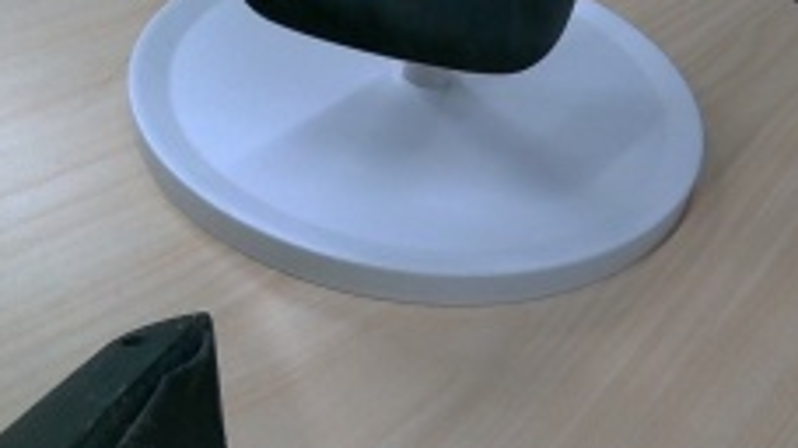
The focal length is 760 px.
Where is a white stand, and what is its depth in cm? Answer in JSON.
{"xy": [418, 183], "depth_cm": 24.0}
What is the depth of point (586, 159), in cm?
26.1
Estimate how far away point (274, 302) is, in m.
0.21
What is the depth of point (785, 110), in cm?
32.2
